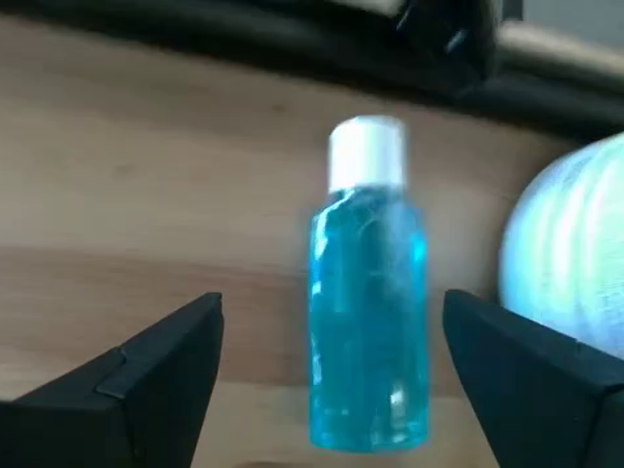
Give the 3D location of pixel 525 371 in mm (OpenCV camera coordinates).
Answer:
(38, 24, 75)

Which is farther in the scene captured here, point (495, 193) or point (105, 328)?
point (495, 193)

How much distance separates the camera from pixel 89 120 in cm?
11.4

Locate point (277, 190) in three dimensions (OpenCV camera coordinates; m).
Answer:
(-0.010, -0.013, 0.124)

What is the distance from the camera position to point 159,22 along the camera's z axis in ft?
0.379

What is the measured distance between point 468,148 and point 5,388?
15.1 cm

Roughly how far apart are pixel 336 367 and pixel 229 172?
6.2cm

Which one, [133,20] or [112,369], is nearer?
[112,369]

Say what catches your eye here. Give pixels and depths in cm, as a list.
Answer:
- blue bottle (368, 325): 10.6 cm
- white cap (368, 154): 10.8 cm

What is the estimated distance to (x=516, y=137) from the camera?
148mm

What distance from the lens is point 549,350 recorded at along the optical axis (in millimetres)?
74

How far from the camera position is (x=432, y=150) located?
0.458 feet

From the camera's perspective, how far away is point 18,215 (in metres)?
0.107

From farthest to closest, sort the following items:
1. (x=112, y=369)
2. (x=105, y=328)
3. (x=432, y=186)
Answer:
(x=432, y=186) → (x=105, y=328) → (x=112, y=369)

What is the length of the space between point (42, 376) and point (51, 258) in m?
0.030

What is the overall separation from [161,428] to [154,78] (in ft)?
0.314

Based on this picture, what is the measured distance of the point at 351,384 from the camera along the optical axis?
107 millimetres

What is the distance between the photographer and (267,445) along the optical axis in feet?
0.369
